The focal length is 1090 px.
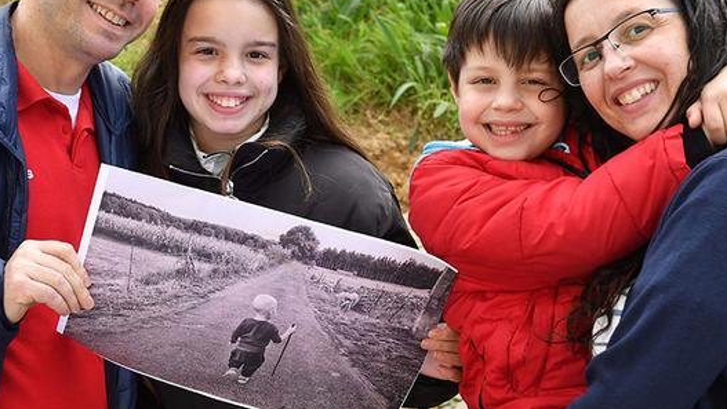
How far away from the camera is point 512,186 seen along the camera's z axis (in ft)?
6.41

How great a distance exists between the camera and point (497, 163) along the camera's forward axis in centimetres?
205

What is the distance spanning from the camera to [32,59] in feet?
7.54

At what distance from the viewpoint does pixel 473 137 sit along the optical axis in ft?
6.93

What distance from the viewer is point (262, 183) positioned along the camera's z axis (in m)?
2.36

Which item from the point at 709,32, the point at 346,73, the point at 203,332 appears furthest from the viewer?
the point at 346,73

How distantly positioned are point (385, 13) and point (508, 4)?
10.8 ft

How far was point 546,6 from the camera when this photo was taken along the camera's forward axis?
209 cm

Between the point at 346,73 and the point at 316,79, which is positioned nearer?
the point at 316,79

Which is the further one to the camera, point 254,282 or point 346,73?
point 346,73

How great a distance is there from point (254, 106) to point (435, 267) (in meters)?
0.58

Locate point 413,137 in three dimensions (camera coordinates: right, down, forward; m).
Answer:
(0.22, -0.30, 4.90)

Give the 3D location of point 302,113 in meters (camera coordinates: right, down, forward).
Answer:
(-0.14, -0.21, 2.49)

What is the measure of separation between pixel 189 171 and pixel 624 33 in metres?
0.99

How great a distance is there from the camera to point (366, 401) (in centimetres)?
224

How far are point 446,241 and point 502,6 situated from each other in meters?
0.48

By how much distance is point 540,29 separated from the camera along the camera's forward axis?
2.07 m

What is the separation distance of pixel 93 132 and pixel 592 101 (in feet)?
3.57

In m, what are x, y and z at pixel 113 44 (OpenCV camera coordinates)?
(-0.52, -0.34, 2.27)

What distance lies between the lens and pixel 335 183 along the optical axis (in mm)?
2351

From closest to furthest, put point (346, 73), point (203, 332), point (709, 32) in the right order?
point (709, 32) → point (203, 332) → point (346, 73)

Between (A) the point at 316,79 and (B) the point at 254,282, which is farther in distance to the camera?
(A) the point at 316,79

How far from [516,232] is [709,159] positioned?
0.35 meters
